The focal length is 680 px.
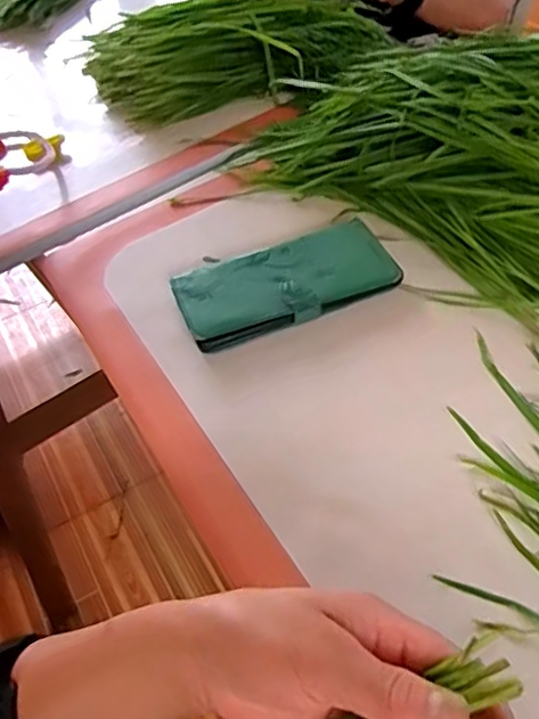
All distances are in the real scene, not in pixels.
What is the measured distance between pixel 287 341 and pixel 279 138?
0.843 feet

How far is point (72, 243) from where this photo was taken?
1.917 feet

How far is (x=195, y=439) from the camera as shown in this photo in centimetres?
44.2

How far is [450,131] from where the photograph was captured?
51.3 cm

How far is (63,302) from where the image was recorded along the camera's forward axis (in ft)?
1.817

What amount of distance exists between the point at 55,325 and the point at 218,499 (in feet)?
3.806

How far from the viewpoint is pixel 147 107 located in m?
0.697

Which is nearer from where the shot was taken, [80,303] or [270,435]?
[270,435]

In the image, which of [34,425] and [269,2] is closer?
[269,2]

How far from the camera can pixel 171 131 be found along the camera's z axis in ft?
2.258

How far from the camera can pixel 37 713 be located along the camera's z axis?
1.025ft

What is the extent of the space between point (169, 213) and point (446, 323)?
0.859 ft

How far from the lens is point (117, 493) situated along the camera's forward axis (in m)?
1.228

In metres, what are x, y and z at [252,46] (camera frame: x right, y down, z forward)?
(-0.018, -0.327, 0.697)

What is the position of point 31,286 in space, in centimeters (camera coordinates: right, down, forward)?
(-57.9, -17.7, 161.1)

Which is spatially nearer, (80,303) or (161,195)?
(80,303)

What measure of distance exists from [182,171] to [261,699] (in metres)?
0.485

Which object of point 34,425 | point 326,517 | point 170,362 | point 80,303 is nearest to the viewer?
point 326,517

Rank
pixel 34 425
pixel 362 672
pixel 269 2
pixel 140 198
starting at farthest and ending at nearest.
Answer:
pixel 34 425 → pixel 269 2 → pixel 140 198 → pixel 362 672

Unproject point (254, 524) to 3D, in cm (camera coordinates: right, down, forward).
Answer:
(-0.9, 9.9, 40.8)

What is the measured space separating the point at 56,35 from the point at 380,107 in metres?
0.540

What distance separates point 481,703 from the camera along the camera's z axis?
259 millimetres

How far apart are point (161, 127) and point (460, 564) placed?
0.528m
